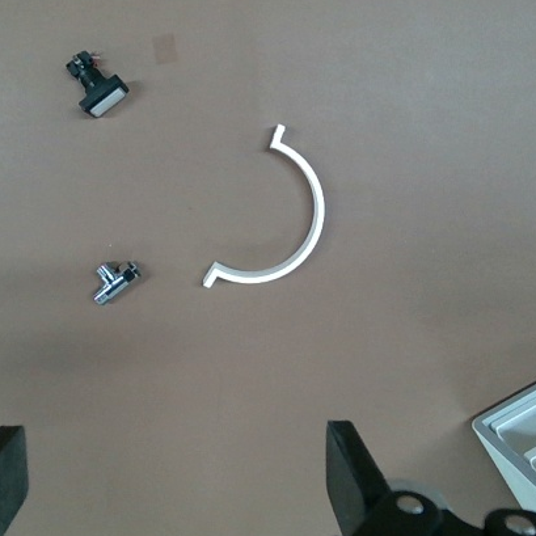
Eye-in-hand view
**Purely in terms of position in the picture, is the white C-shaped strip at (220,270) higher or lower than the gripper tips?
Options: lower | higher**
higher

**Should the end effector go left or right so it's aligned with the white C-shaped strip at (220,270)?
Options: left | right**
right

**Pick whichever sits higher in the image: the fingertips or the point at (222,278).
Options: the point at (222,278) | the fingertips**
the point at (222,278)

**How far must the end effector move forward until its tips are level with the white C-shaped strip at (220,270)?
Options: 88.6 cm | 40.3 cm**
40.3 cm

